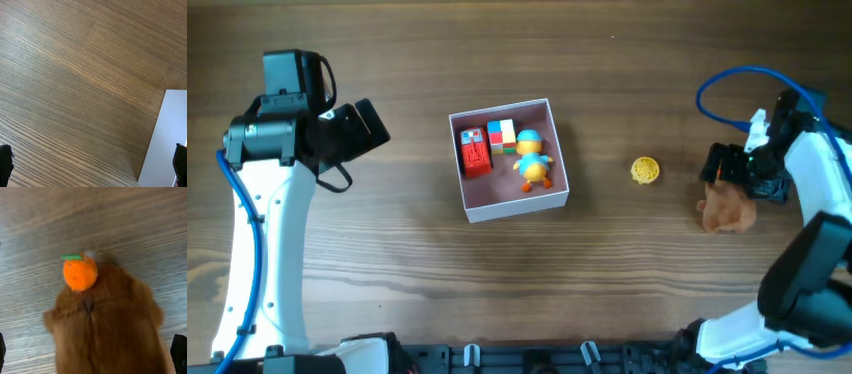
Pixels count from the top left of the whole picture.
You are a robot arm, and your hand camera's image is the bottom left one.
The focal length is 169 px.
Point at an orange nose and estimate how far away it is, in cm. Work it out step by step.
Position in the image: (79, 274)
Edges: (78, 252), (82, 290)
Size in pixels = √((82 − 78)² + (290 − 252)²) = 38 px
Physical size ≈ 2.2 cm
Distance from the camera = focal length × physical size / size in pixels = 169 × 2.2 / 38 = 9.8 cm
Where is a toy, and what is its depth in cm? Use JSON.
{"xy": [106, 327], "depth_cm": 8.7}
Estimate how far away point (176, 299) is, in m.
0.148
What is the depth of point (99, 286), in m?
0.098
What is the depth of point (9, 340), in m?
0.173
